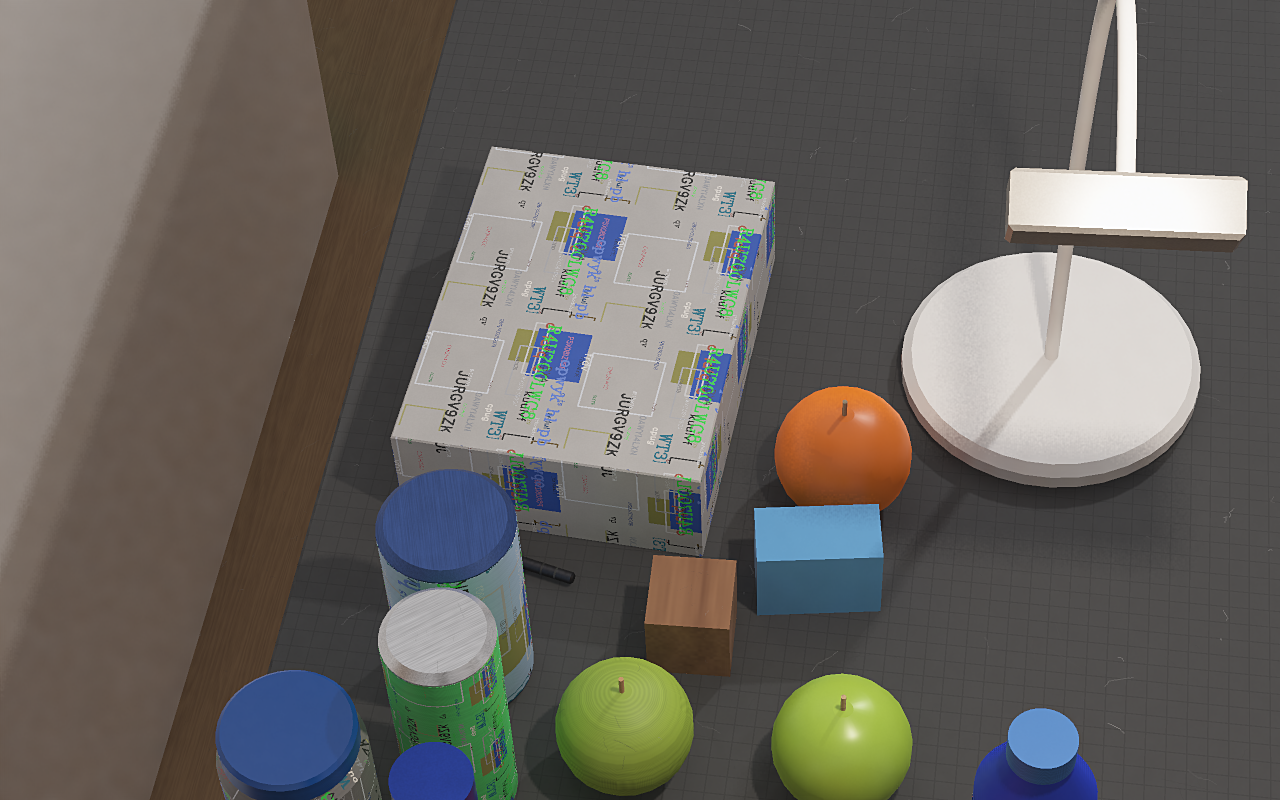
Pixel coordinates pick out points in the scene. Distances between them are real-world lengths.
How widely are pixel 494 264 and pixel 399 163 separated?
56.73 inches

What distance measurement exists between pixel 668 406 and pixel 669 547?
0.074 m

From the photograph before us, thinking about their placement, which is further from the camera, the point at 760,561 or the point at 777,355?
the point at 777,355

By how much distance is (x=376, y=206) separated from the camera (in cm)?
277.5

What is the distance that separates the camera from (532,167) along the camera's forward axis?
4.731 ft

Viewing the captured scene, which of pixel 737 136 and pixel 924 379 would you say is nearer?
pixel 924 379

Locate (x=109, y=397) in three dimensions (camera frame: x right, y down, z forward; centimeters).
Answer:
(-42.8, -0.2, 211.5)

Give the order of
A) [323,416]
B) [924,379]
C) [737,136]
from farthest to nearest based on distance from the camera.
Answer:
1. [323,416]
2. [737,136]
3. [924,379]

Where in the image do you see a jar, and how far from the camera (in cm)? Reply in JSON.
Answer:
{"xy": [294, 742], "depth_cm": 116.1}

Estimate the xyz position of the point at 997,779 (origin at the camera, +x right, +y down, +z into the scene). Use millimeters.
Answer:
(154, 163, 1130)

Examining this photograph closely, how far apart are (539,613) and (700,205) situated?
0.246 m

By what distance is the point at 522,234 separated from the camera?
55.51 inches

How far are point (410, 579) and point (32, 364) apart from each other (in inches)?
32.05

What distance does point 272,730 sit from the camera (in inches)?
45.87

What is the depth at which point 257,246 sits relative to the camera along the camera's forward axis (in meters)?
2.513

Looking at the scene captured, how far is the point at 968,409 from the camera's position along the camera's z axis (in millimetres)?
1380

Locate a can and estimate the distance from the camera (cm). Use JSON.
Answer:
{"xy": [450, 683], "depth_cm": 114.8}

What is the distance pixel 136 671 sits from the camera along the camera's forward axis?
2250 millimetres

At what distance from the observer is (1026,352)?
140.4 cm
